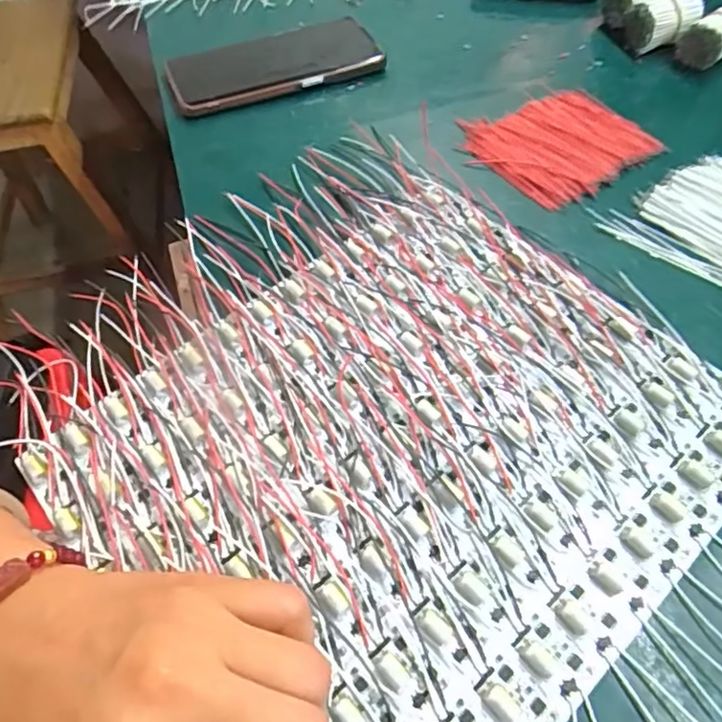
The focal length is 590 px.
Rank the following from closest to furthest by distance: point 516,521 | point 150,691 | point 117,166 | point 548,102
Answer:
point 150,691 → point 516,521 → point 548,102 → point 117,166

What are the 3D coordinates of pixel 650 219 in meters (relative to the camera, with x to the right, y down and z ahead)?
(0.177, -0.086, 0.359)

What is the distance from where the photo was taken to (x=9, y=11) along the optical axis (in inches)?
38.46

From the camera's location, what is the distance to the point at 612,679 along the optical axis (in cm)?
22.8

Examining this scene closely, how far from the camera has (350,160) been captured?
1.308ft

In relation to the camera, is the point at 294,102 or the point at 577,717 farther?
the point at 294,102

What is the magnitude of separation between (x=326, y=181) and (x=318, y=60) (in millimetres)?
138

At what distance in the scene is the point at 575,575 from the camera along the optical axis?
0.814 feet

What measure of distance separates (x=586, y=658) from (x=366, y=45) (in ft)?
1.437

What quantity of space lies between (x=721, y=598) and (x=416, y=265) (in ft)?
0.710

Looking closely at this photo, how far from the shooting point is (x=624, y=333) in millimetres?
312

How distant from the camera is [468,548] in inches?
10.06

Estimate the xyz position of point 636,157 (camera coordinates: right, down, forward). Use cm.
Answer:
(18.1, -13.4, 38.6)

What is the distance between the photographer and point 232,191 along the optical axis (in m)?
0.387

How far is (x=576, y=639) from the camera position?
235mm

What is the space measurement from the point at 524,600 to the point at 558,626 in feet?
0.052

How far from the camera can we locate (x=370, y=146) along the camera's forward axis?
15.89 inches

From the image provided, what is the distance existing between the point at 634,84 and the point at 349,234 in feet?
0.919

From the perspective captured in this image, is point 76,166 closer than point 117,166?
Yes

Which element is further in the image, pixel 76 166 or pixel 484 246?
pixel 76 166

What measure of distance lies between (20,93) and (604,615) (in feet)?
3.730

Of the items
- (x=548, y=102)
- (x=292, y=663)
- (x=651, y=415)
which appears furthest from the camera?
(x=548, y=102)

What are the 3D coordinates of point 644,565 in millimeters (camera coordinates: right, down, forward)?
(121, 87, 250)
